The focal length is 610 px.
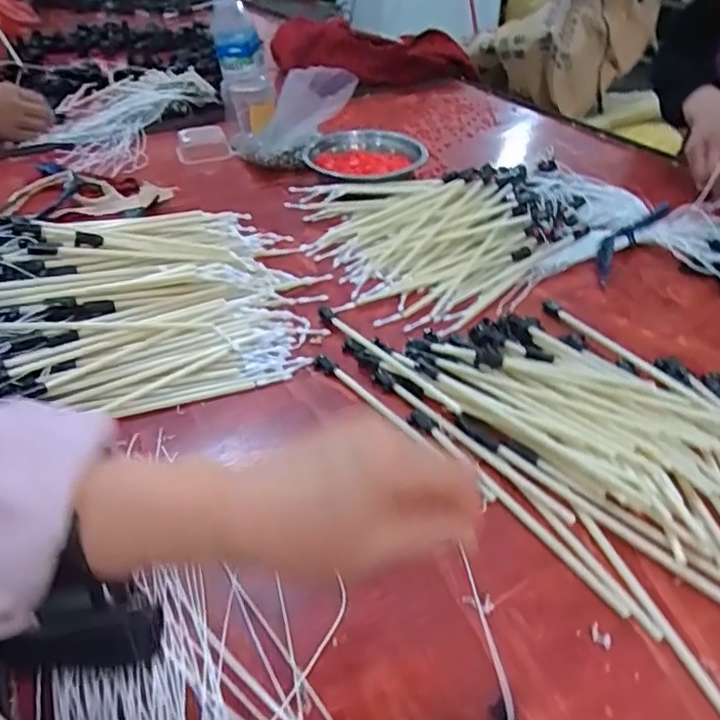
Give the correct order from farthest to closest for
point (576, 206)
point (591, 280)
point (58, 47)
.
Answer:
point (58, 47) > point (576, 206) > point (591, 280)

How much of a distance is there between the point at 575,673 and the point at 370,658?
11.3 cm

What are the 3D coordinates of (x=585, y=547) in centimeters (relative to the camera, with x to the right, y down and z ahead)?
(14.5, 12.1, 39.2)

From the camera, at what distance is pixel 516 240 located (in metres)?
0.667

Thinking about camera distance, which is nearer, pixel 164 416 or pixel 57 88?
pixel 164 416

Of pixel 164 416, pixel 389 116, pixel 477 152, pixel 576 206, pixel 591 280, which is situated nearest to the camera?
pixel 164 416

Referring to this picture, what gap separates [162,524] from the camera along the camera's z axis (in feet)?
0.867

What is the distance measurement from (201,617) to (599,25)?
5.821ft

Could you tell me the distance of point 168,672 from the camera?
330 millimetres

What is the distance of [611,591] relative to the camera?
370 millimetres

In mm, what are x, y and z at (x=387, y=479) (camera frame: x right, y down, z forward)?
(12, 53, 270)

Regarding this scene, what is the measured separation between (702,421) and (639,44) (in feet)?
5.420

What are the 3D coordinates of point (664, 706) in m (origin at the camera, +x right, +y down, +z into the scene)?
(0.159, 0.181, 0.319)

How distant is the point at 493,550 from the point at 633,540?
3.54 inches

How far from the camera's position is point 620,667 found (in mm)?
334

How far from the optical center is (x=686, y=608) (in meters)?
0.361

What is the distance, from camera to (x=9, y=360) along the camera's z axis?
19.13 inches

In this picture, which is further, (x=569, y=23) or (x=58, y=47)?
(x=569, y=23)

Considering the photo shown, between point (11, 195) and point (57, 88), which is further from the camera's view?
point (57, 88)

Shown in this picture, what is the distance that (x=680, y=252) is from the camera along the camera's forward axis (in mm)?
663

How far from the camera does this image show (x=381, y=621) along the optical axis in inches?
14.04

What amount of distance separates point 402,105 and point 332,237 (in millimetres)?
600

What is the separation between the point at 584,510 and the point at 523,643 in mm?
103
